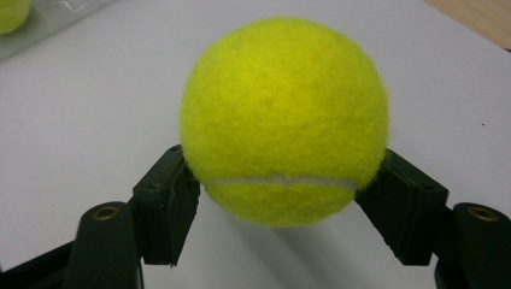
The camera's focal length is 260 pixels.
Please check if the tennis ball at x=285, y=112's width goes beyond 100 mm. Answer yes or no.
No
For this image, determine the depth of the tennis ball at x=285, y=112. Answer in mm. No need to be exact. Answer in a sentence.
Relative to the camera, the tennis ball at x=285, y=112 sits at a depth of 59 mm.
